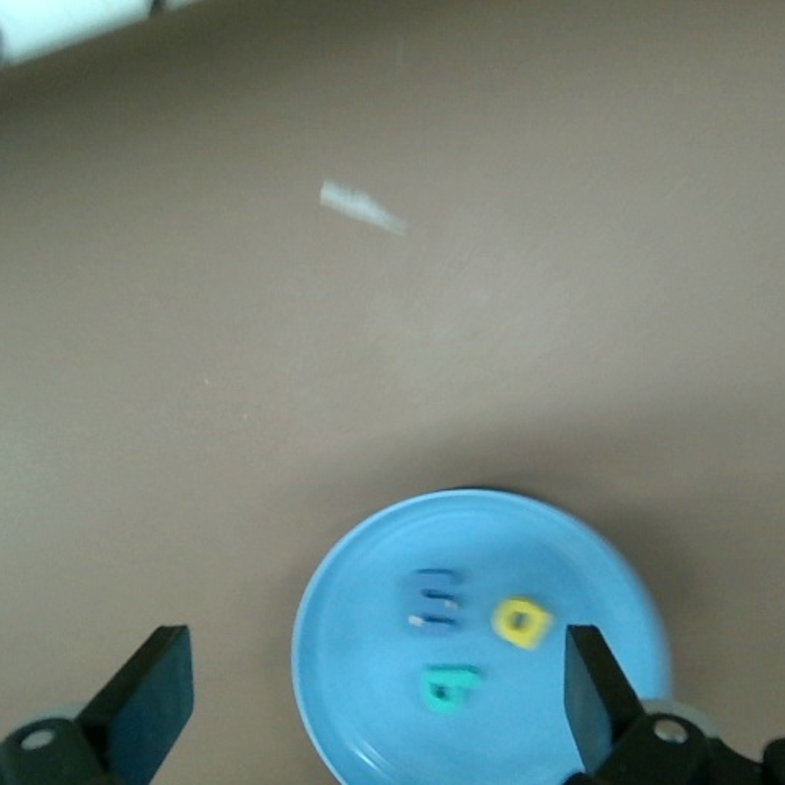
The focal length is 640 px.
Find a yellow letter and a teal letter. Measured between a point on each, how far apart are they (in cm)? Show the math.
Yellow letter: at (520, 622), depth ≈ 34.9 cm
Teal letter: at (447, 689), depth ≈ 35.4 cm
Gap in the image plane ≈ 5.7 cm
Depth gap = 35.4 − 34.9 = 0.5 cm
Straight-line distance = √(gap in the image plane² + depth gap²) = √(5.7² + 0.5²) = 5.7 cm
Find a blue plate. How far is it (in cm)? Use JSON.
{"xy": [367, 722], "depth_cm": 36.0}
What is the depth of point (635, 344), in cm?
34.7
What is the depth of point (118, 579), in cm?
38.7
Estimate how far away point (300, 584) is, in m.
0.374
